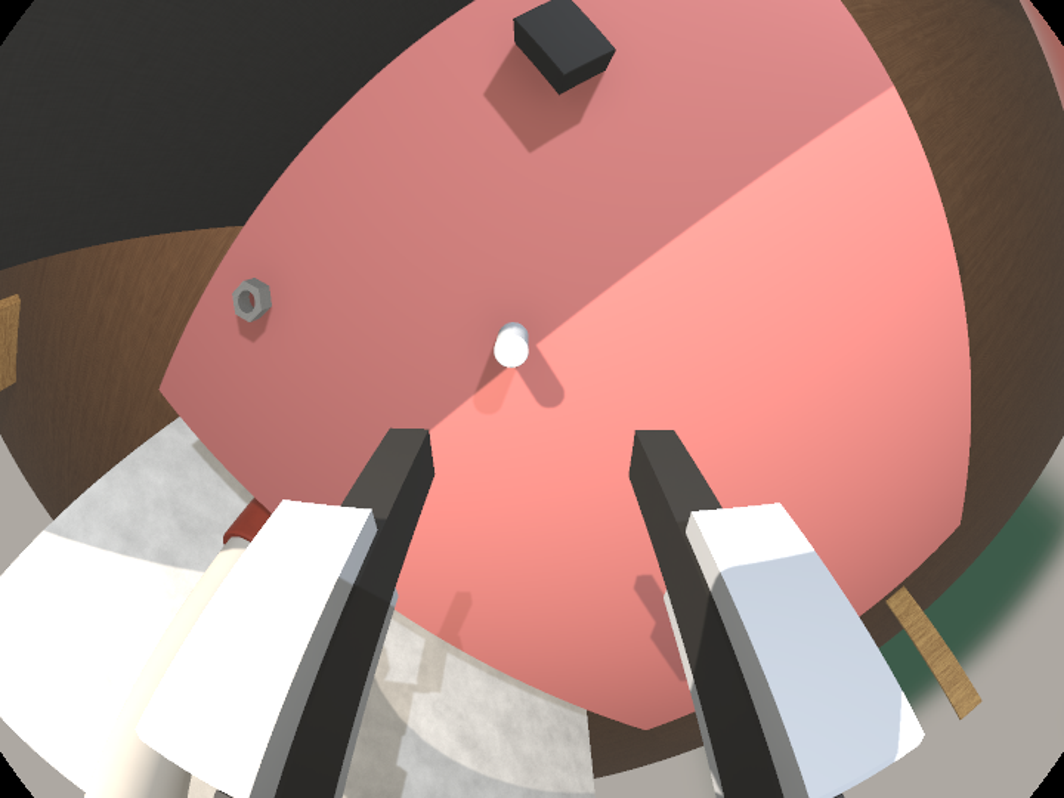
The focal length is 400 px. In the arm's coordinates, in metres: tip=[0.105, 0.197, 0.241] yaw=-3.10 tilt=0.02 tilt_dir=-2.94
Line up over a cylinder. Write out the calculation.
Cylinder: pixel (512, 345)
Where the gripper would land: (528, 323)
Gap right in the picture ~ -0.011 m
Gap up in the picture ~ -0.007 m
Picture right, in the arm's axes = (cos(yaw), sin(yaw)) = (cos(-3.10), sin(-3.10)) = (-0.999, -0.042)
Picture up, in the arm's axes = (-sin(yaw), cos(yaw)) = (0.042, -0.999)
Move = gap right * picture right + gap up * picture up = -0.011 * (-0.999, -0.042) + (-0.007) * (0.042, -0.999) = (0.011, 0.007) m
Goal = tip + move = (0.105, 0.197) + (0.011, 0.007) = (0.116, 0.204) m
Distance to move = sqrt(0.011**2 + 0.007**2) = 0.013 m
Already lined up (within 0.02 m)? 0.013 < 0.02, so yes
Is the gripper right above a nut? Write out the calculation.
Nut: pixel (244, 299)
Where the gripper would land: (528, 323)
Gap right in the picture ~ -0.251 m
Gap up in the picture ~ 0.036 m
Picture right, in the arm's axes = (cos(yaw), sin(yaw)) = (cos(-3.10), sin(-3.10)) = (-0.999, -0.042)
Picture up, in the arm's axes = (-sin(yaw), cos(yaw)) = (0.042, -0.999)
Move = gap right * picture right + gap up * picture up = -0.251 * (-0.999, -0.042) + 0.036 * (0.042, -0.999) = (0.252, -0.025) m
Goal = tip + move = (0.105, 0.197) + (0.252, -0.025) = (0.357, 0.172) m
Distance to move = sqrt(0.252**2 + (-0.025)**2) = 0.253 m
Lined up (within 0.02 m)? 0.253 >= 0.02, so no
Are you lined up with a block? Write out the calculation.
Block: pixel (562, 43)
Where the gripper would land: (528, 323)
Gap right in the picture ~ 0.021 m
Gap up in the picture ~ 0.204 m
Picture right, in the arm's axes = (cos(yaw), sin(yaw)) = (cos(-3.10), sin(-3.10)) = (-0.999, -0.042)
Picture up, in the arm's axes = (-sin(yaw), cos(yaw)) = (0.042, -0.999)
Move = gap right * picture right + gap up * picture up = 0.021 * (-0.999, -0.042) + 0.204 * (0.042, -0.999) = (-0.012, -0.205) m
Goal = tip + move = (0.105, 0.197) + (-0.012, -0.205) = (0.093, -0.008) m
Distance to move = sqrt((-0.012)**2 + (-0.205)**2) = 0.205 m
Lined up (within 0.02 m)? 0.205 >= 0.02, so no
